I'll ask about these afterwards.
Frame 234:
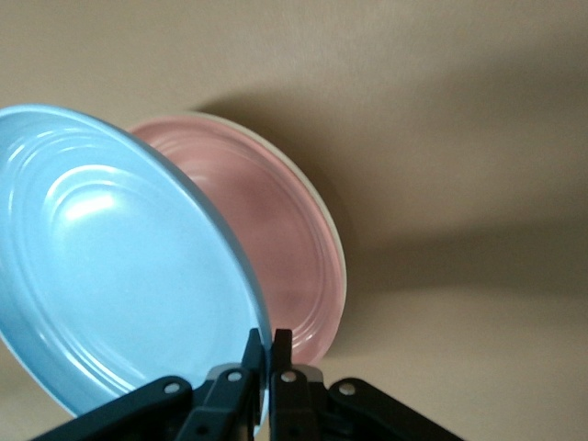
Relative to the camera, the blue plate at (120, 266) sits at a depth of 175 mm.
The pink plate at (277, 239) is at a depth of 219 mm.
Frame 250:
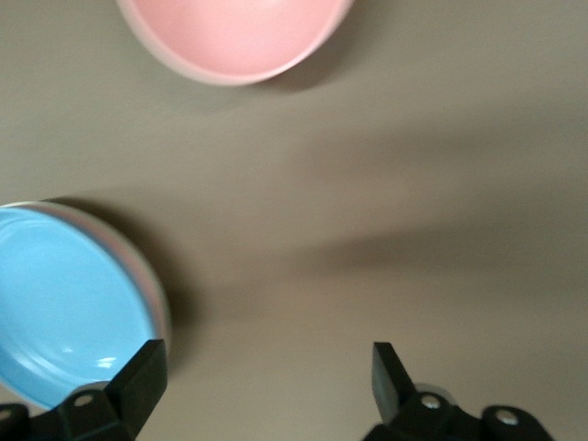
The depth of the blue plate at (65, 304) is 301 mm.
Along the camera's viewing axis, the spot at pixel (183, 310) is 310 mm out.
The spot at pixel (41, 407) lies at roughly 298 mm from the camera.
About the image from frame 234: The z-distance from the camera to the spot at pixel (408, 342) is 237 mm.
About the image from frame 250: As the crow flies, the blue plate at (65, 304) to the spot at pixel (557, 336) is 400 mm.
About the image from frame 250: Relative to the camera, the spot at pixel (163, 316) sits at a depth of 279 mm.
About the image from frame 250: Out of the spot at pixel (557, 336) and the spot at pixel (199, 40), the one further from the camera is the spot at pixel (557, 336).
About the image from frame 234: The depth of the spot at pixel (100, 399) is 210 mm.
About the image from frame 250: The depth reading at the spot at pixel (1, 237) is 285 mm.
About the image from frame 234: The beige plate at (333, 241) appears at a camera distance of 211 mm.
